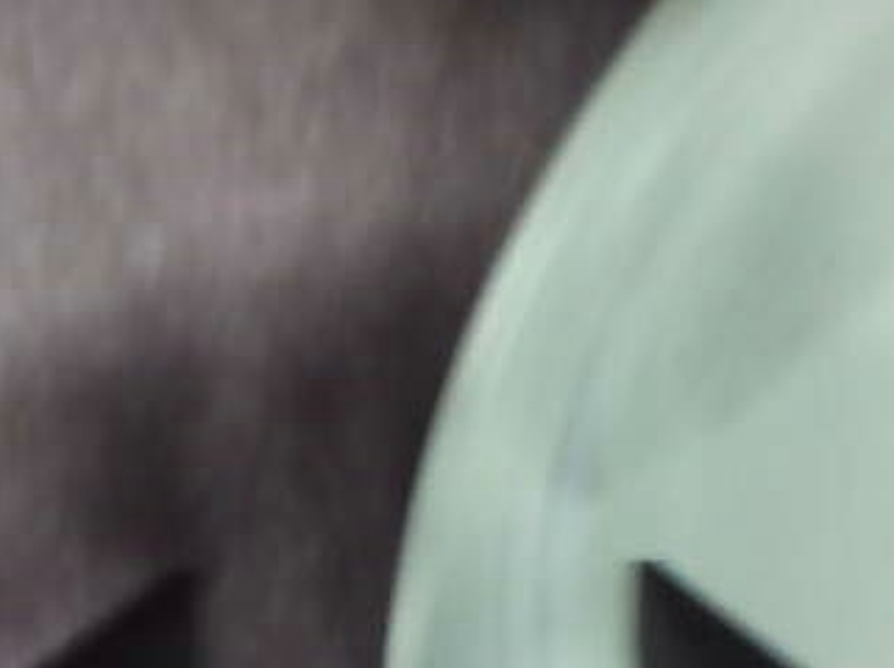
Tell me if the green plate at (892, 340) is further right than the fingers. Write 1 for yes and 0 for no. 1
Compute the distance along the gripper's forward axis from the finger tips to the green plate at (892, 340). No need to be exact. About 0.02m
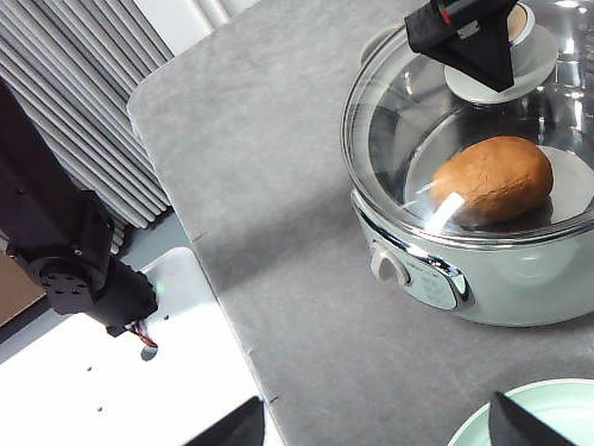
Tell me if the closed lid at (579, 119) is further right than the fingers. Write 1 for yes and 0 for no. 1
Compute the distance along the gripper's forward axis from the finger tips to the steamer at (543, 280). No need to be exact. About 0.22m
